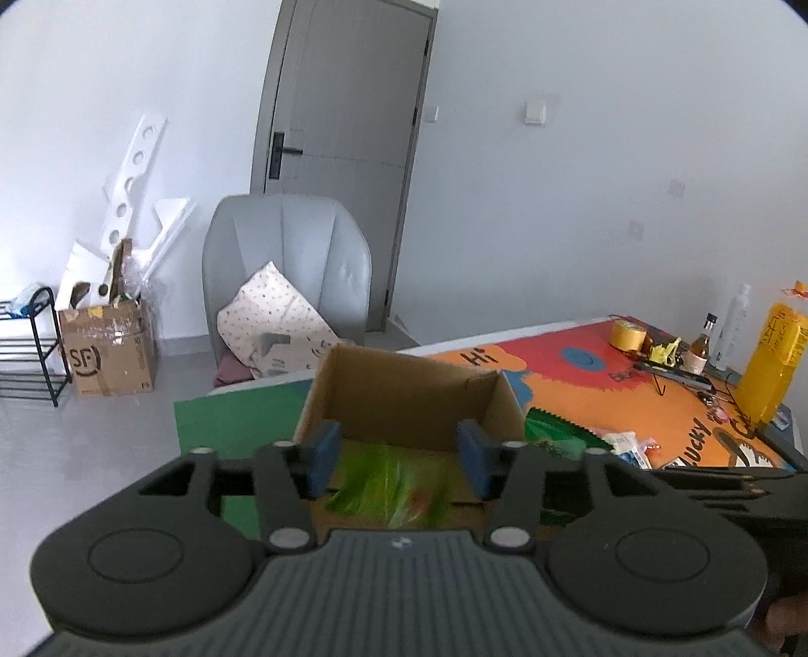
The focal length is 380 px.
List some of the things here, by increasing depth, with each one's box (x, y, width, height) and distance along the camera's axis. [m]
- open cardboard box: [294, 345, 230, 195], 0.336 m
- small glass bottle: [682, 314, 35, 61], 0.623 m
- yellow tape roll: [609, 319, 37, 33], 0.698 m
- white patterned pillow: [217, 262, 122, 116], 0.906 m
- gray chair: [202, 194, 169, 169], 1.030 m
- brown cardboard box: [59, 302, 97, 95], 1.226 m
- gray door: [265, 0, 166, 330], 1.624 m

